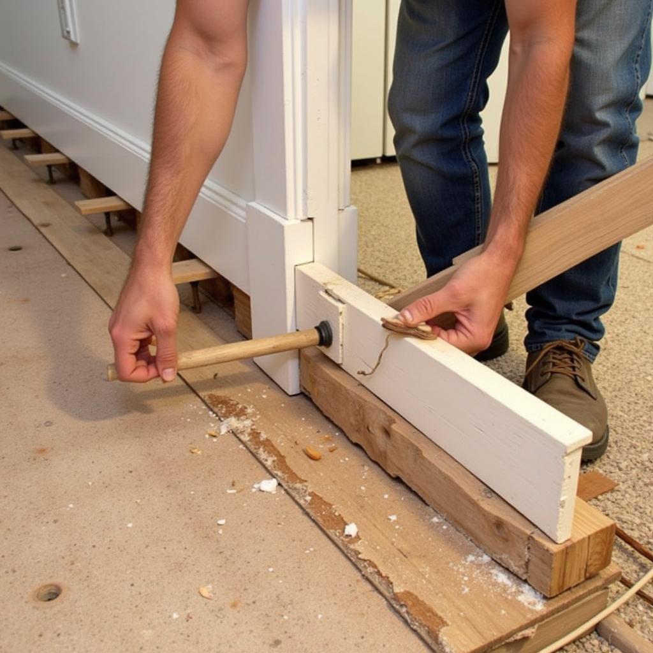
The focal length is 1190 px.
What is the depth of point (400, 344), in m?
1.533
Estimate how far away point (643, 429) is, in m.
1.712
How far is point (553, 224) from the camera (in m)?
1.489
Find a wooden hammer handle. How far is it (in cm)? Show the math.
Position in the image: (247, 349)
Edges: (106, 374), (331, 335)
Apparent size = √((331 − 106)² + (374 − 335)²) = 228 px
Real size ≈ 32.0 cm
Depth = focal length × real size / apparent size = 1190 × 32.0 / 228 = 167.0 cm
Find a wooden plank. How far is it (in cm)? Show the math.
Position in the image: (457, 487)
Edges: (300, 367), (590, 576)
Apparent size = √((590 − 300)² + (576 − 367)²) = 357 px
Real size ≈ 43.8 cm
Depth = focal length × real size / apparent size = 1190 × 43.8 / 357 = 146.0 cm
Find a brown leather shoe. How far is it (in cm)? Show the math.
Position in the image: (570, 388)
Edges: (545, 347), (605, 449)
Apparent size = √((605 − 545)² + (449 − 347)²) = 118 px
Real size ≈ 16.5 cm
Depth = focal length × real size / apparent size = 1190 × 16.5 / 118 = 166.4 cm
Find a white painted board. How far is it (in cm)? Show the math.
Position in the image: (458, 404)
Edges: (298, 278), (572, 495)
Apparent size = √((572 − 298)² + (495 − 278)²) = 350 px
Real size ≈ 42.0 cm
Depth = focal length × real size / apparent size = 1190 × 42.0 / 350 = 142.8 cm
